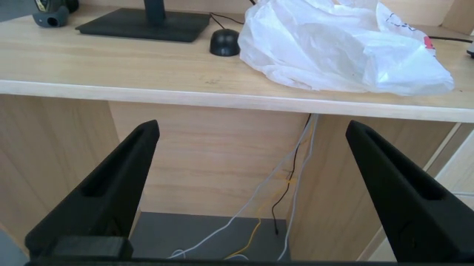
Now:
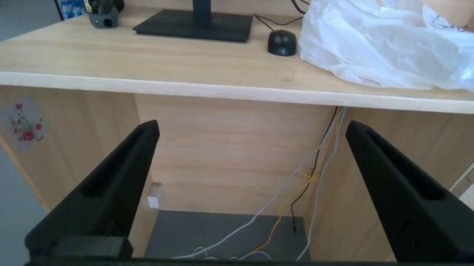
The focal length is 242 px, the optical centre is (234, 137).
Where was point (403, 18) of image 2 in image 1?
[359, 16]
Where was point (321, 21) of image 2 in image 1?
[253, 19]
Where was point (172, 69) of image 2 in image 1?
[96, 71]
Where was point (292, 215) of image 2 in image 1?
[273, 218]
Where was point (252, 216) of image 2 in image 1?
[230, 218]
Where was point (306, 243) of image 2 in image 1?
[284, 246]
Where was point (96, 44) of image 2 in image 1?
[33, 45]
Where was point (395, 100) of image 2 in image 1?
[324, 104]
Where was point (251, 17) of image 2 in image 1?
[208, 16]
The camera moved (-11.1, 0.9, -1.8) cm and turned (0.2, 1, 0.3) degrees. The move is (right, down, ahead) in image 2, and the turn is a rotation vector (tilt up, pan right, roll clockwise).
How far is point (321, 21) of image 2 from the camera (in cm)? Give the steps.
Same point in image 1: (253, 19)
Lens distortion: small
With the camera's turn undone = (253, 19) rotated by (-0.2, -1, -0.3) degrees = (248, 20)
Disparity in x = 248 - 321 = -73 px
Pixels from centre = 248 - 234 = 14 px
Depth = (focal length × move right - pixels from centre × move ahead) / disparity = (242 × (-11.1) - 14 × (-1.8)) / (-73) = (-2686.2 - (-25.2)) / (-73) = -2661 / (-73) = 36.5 cm
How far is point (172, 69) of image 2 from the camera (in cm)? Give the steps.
Same point in image 1: (96, 71)
Lens distortion: small
With the camera's turn undone = (96, 71) rotated by (-0.2, -1, -0.3) degrees = (90, 72)
Disparity in x = 90 - 172 = -82 px
Pixels from centre = 90 - 234 = -144 px
Depth = (focal length × move right - pixels from centre × move ahead) / disparity = (242 × (-11.1) - (-144) × (-1.8)) / (-82) = (-2686.2 - 259.2) / (-82) = -2945.4 / (-82) = 35.9 cm
